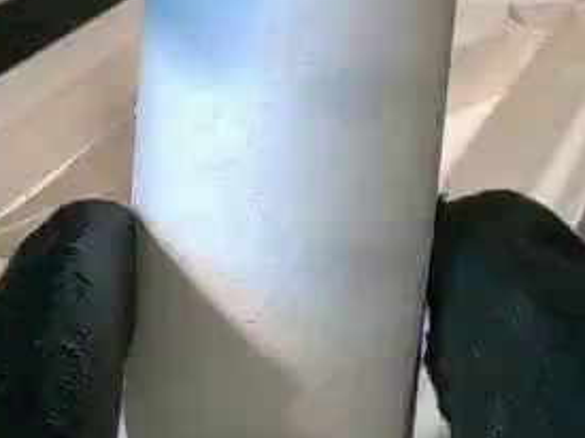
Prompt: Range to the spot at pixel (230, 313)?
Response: 3.9 inches

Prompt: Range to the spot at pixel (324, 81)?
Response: 3.8 inches

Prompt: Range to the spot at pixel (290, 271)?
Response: 3.8 inches

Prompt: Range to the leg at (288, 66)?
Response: 3.8 inches

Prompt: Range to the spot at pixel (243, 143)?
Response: 3.8 inches

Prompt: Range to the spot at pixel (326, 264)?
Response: 3.9 inches

